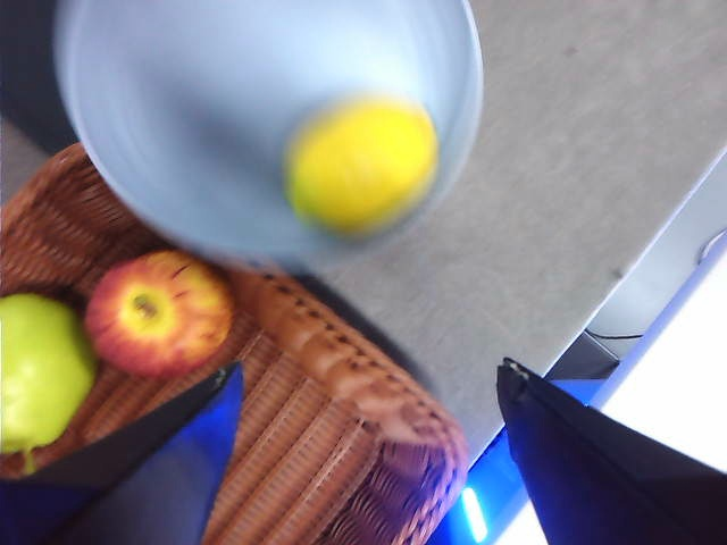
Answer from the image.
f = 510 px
- forward gap from fingertips along the gripper's pointing direction to the brown wicker basket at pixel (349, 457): 0.152 meters
- camera depth of the lemon at pixel (361, 159): 0.226 meters
- jaw tip to the green pear-like fruit distance: 0.227 meters
- claw alignment to the lemon at pixel (361, 159): left: 0.004 meters / up: 0.039 meters
